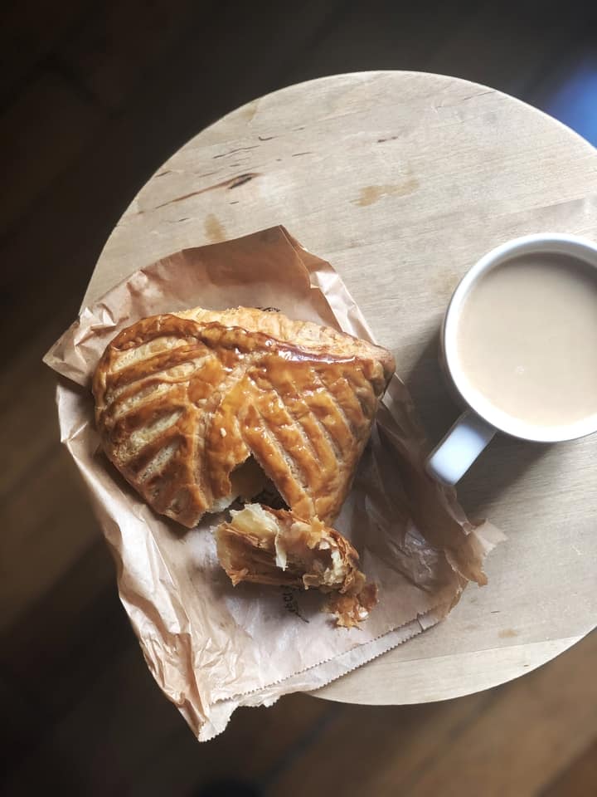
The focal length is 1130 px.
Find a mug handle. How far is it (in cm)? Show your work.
Location: (459, 448)
Endpoints: (434, 478), (482, 419)
Span in pixels = √((482 − 434)² + (478 − 419)²) = 76 px
Physical span ≈ 3.3 cm
Depth = focal length × physical span ÷ span in pixels = 1130 × 3.3 ÷ 76 = 49.1 cm
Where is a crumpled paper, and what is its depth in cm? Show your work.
Location: (186, 567)
Endpoints: (182, 251), (322, 683)
Span in pixels = √((322 − 182)² + (683 − 251)²) = 454 px
Physical span ≈ 21.5 cm
Depth = focal length × physical span ÷ span in pixels = 1130 × 21.5 ÷ 454 = 53.5 cm
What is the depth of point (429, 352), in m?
0.55
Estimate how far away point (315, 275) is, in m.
0.54
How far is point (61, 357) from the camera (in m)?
0.53
